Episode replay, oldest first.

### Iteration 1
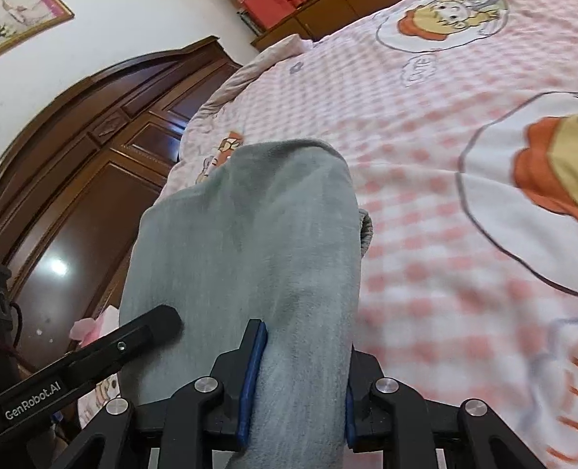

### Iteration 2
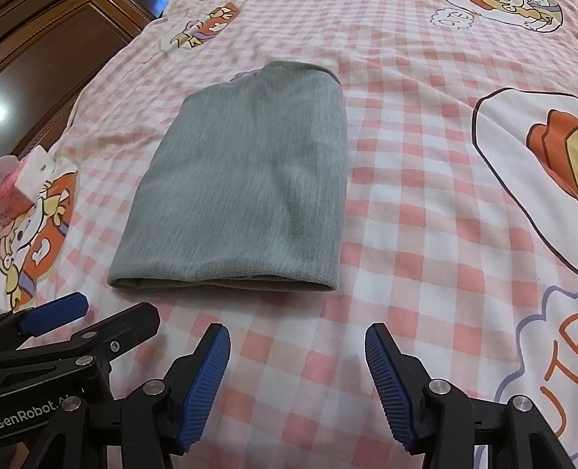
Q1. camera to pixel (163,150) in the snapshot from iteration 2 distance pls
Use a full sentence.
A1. Seen from the camera, pixel (163,150) in the snapshot from iteration 2 lies at a depth of 9.3 in.

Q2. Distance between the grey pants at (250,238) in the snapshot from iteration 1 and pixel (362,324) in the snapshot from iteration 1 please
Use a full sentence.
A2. A string stretched from the grey pants at (250,238) in the snapshot from iteration 1 to pixel (362,324) in the snapshot from iteration 1 would measure 4.9 in.

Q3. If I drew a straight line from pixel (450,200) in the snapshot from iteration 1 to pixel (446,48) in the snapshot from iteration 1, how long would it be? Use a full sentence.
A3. The 3D distance between pixel (450,200) in the snapshot from iteration 1 and pixel (446,48) in the snapshot from iteration 1 comes to 17.4 in.

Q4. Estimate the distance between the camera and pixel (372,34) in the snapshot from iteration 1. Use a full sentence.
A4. Looking through the camera, pixel (372,34) in the snapshot from iteration 1 is about 24.4 in away.

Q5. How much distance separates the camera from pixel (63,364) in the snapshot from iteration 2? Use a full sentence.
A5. From the look of it, pixel (63,364) in the snapshot from iteration 2 is 3.1 in from the camera.

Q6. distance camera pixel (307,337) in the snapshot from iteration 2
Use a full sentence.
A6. Pixel (307,337) in the snapshot from iteration 2 appears at a camera distance of 6.0 in.

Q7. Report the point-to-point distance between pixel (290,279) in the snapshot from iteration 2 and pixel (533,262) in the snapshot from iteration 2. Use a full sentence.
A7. The estimated distance from pixel (533,262) in the snapshot from iteration 2 to pixel (290,279) in the snapshot from iteration 2 is 5.8 in.

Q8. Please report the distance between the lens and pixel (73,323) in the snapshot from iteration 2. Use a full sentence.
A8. The distance between the lens and pixel (73,323) in the snapshot from iteration 2 is 7.9 in.

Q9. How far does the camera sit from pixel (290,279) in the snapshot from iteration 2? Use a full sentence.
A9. The range from the camera to pixel (290,279) in the snapshot from iteration 2 is 5.7 in.

